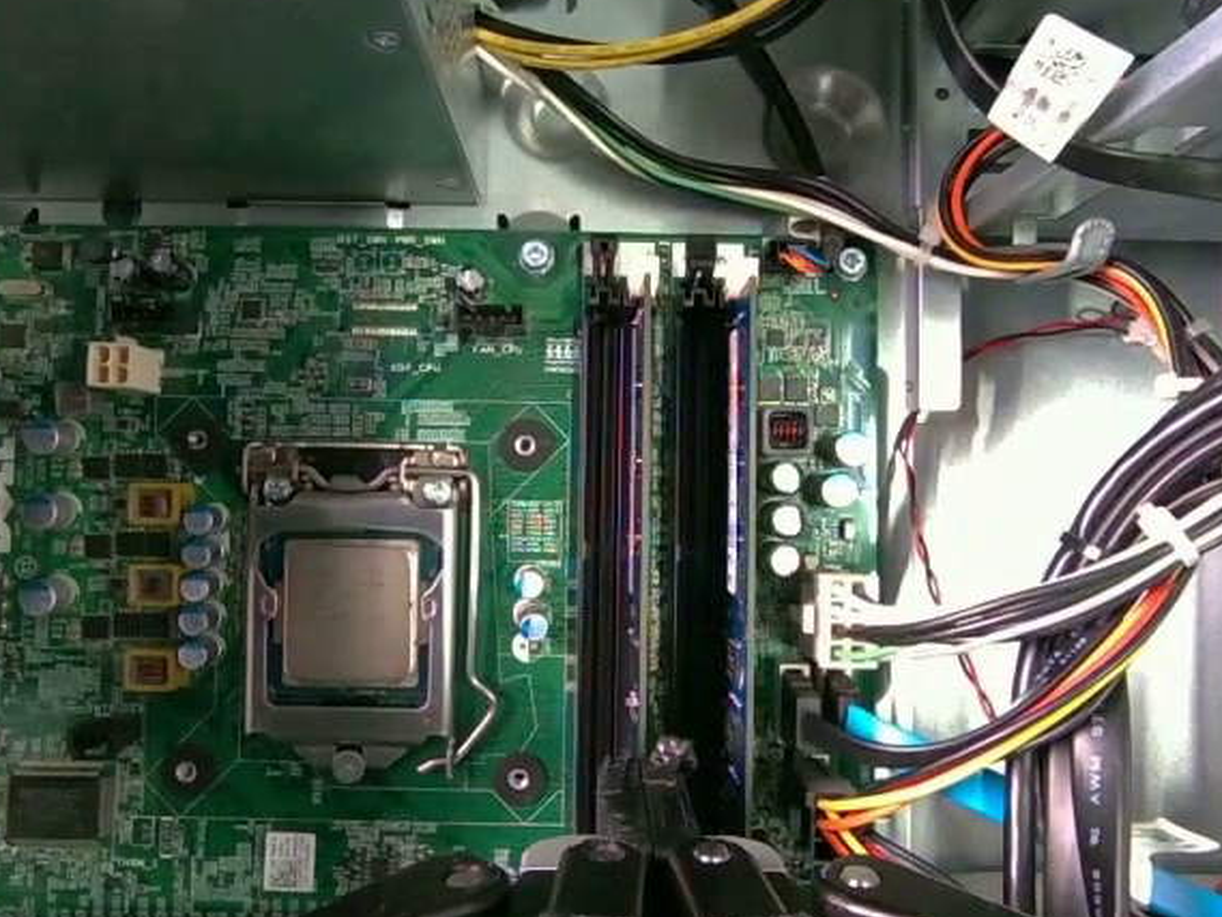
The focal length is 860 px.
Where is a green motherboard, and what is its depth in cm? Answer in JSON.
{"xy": [196, 449], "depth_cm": 19.3}
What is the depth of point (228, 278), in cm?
19.6
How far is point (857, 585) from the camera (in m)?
0.170
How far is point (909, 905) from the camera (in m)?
0.088
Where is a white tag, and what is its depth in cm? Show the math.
Position in the image: (1066, 74)
Opposite edges: (1018, 60), (1095, 111)
Size in the image = sqrt((1095 - 1018)^2 + (111 - 60)^2) = 92 px
Actual size: about 1.3 cm
Depth = focal length * actual size / size in the image = 860 * 1.3 / 92 = 12.2 cm
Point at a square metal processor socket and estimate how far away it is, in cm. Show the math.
Position in the image: (348, 593)
Opposite edges: (351, 540), (351, 686)
Size in the image = 686 - 540 = 146 px
Actual size: about 3.2 cm
Depth = focal length * actual size / size in the image = 860 * 3.2 / 146 = 18.8 cm
